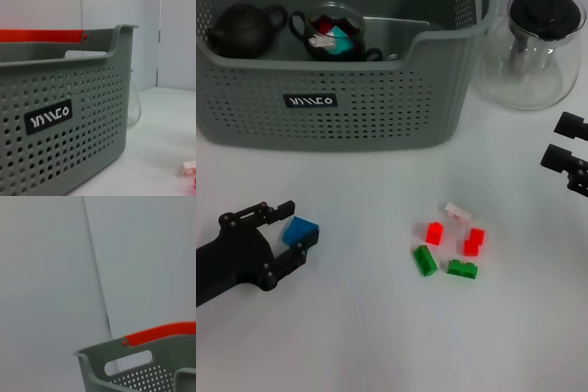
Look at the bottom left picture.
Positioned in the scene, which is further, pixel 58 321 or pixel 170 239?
pixel 58 321

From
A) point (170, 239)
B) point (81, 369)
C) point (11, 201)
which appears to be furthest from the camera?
point (11, 201)

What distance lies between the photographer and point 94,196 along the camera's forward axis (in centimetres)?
92.7

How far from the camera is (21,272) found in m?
0.881

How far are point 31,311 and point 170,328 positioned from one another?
378 mm

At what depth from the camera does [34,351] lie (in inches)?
34.70

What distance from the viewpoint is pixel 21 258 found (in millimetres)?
883

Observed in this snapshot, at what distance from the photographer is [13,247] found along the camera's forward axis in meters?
0.876

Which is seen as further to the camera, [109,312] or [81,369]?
[109,312]

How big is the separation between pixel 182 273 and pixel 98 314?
0.329 meters

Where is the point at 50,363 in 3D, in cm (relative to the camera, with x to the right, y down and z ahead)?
(-13.0, 19.0, 89.9)

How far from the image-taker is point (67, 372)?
3.015ft

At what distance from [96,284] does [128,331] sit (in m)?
0.172

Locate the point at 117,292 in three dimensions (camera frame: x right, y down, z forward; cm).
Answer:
(5.4, -0.4, 91.8)

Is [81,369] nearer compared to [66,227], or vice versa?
[81,369]

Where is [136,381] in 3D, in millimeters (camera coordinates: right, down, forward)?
(74, 171, 657)

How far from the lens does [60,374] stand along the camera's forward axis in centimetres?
91.0

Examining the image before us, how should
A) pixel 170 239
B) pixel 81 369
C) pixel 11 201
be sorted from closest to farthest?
pixel 81 369 < pixel 170 239 < pixel 11 201

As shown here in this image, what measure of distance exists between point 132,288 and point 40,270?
25.6cm

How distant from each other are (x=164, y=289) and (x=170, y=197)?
204 mm

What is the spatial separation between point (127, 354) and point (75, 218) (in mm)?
472

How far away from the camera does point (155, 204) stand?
745 mm

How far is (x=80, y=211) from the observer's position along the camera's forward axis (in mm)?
969
